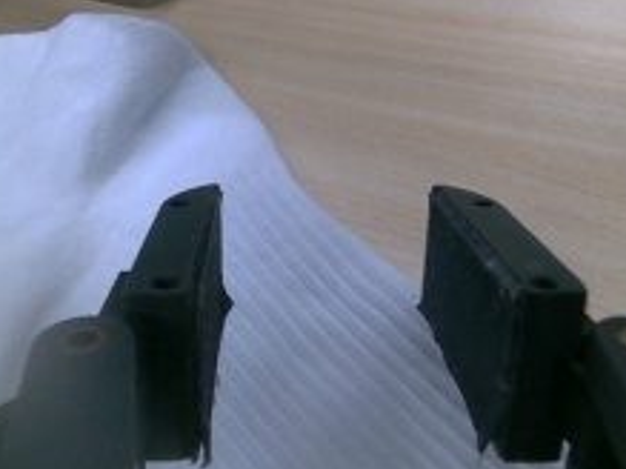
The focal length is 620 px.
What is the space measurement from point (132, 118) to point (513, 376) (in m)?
0.092

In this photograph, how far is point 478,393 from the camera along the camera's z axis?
0.083 metres

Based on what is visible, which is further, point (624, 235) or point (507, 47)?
point (507, 47)

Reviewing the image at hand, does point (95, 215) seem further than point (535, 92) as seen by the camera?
No

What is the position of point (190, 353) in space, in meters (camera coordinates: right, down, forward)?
(-0.014, 0.014, 0.072)

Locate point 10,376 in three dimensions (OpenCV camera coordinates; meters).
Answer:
(-0.049, 0.023, 0.098)

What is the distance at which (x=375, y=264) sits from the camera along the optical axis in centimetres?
13.0

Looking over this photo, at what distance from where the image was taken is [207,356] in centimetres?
7.9

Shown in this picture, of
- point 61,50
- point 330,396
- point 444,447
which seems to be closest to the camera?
point 444,447

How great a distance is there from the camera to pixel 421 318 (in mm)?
105

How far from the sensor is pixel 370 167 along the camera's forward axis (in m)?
0.143

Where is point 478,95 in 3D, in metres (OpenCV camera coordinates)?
(0.039, -0.033, 0.150)

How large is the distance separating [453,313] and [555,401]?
0.065 feet

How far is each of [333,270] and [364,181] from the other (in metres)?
0.024

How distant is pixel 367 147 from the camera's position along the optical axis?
0.476ft

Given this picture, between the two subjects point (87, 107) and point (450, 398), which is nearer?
point (450, 398)

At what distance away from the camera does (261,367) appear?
0.385ft

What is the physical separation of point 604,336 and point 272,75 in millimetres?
109

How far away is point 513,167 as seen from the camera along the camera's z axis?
140mm

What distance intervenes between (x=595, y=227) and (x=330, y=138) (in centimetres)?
6.0

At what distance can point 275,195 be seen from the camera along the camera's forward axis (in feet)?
0.443

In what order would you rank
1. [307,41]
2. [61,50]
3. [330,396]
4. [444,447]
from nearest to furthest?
[444,447] → [330,396] → [61,50] → [307,41]
